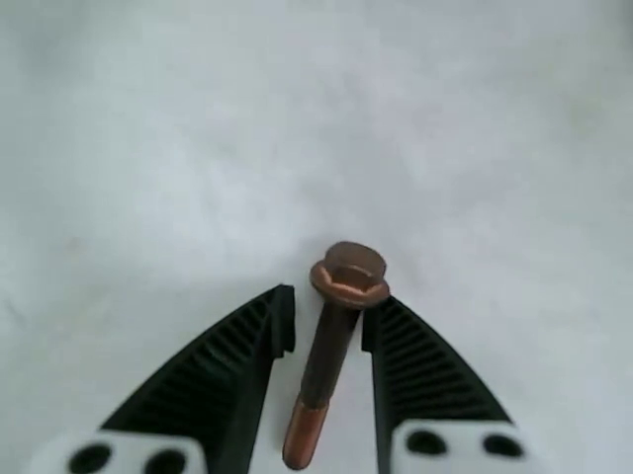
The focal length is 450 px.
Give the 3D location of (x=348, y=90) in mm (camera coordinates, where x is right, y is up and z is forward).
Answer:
(8, 37, 114)

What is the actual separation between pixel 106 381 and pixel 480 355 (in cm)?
12.0

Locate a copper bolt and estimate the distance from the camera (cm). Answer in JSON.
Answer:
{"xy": [335, 346], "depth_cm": 12.1}

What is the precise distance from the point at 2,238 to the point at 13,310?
2.5cm

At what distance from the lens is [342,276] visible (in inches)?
4.43

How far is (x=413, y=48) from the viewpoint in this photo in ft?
0.359

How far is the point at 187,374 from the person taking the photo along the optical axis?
96mm

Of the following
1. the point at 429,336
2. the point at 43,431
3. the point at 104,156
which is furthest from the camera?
the point at 43,431

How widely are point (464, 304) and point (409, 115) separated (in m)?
0.055

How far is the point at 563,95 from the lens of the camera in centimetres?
10.8

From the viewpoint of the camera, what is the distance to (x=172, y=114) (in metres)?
0.122

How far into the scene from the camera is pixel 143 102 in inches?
4.78

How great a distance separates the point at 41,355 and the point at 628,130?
7.29 inches

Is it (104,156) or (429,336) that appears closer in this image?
(429,336)

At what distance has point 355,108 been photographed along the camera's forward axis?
115mm

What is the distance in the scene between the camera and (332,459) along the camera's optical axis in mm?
147

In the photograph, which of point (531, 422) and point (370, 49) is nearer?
point (370, 49)

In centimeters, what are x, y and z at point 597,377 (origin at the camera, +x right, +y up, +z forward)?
(8.0, -4.1, 12.8)
